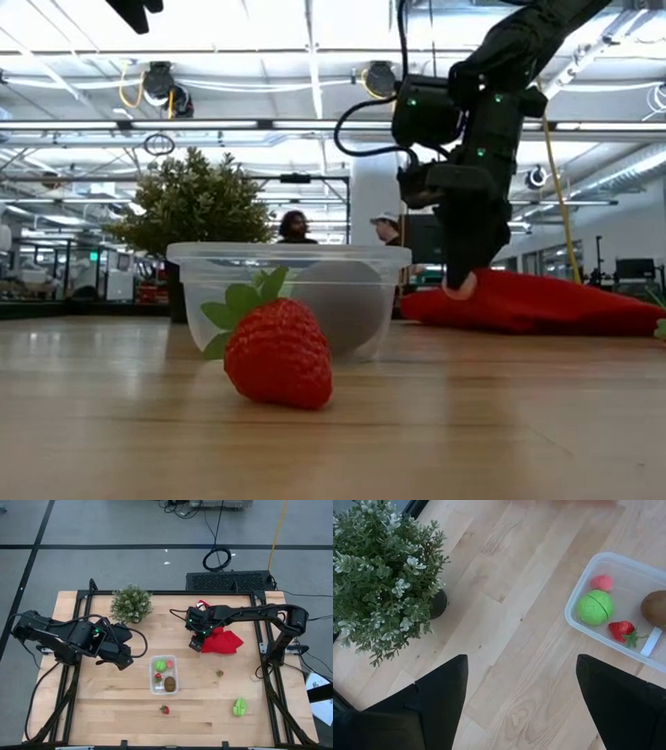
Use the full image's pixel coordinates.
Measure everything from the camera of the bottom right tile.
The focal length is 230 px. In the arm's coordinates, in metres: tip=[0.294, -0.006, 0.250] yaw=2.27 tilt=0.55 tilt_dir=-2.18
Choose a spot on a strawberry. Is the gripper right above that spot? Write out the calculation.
Strawberry: at (621, 630)
Going straight down, the gripper lands at: (536, 668)
Gap right in the image ≈ 0.125 m
Gap up in the image ≈ 0.054 m
Image right, in the arm's axes = (cos(yaw), sin(yaw)) = (cos(2.27), sin(2.27)) = (-0.644, 0.765)
Image up, in the arm's axes = (-sin(yaw), cos(yaw)) = (-0.765, -0.644)
Move = gap right × image right + gap up × image up = 0.125 × (-0.644, 0.765) + 0.054 × (-0.765, -0.644) = (-0.122, 0.061) m
Goal = tip + move = (0.294, -0.006) + (-0.122, 0.061) = (0.172, 0.055) m
Length of the move = √((-0.122)² + 0.061²) = 0.136 m
Lined up (within 0.02 m)? 0.136 ≥ 0.02, so no
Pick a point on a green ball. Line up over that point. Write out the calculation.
Green ball: at (595, 607)
Going straight down, the gripper lands at: (536, 668)
Gap right in the image ≈ 0.089 m
Gap up in the image ≈ 0.086 m
Image right, in the arm's axes = (cos(yaw), sin(yaw)) = (cos(2.27), sin(2.27)) = (-0.644, 0.765)
Image up, in the arm's axes = (-sin(yaw), cos(yaw)) = (-0.765, -0.644)
Move = gap right × image right + gap up × image up = 0.089 × (-0.644, 0.765) + 0.086 × (-0.765, -0.644) = (-0.123, 0.013) m
Goal = tip + move = (0.294, -0.006) + (-0.123, 0.013) = (0.171, 0.007) m
Length of the move = √((-0.123)² + 0.013²) = 0.124 m
Lined up to begin with (within 0.02 m)? 0.124 ≥ 0.02, so no
